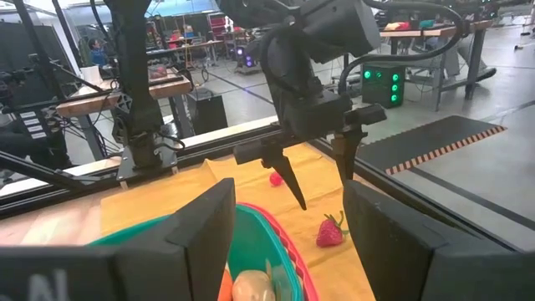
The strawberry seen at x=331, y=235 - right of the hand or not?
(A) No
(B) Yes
B
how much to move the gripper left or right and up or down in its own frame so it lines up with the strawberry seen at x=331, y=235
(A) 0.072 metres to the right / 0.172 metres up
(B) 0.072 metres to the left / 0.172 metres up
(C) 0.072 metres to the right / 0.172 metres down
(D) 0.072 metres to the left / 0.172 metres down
C
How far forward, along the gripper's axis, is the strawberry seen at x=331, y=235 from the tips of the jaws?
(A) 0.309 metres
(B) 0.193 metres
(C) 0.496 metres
B
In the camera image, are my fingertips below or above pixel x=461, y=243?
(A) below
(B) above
B
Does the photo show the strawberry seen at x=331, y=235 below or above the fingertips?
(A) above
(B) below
B
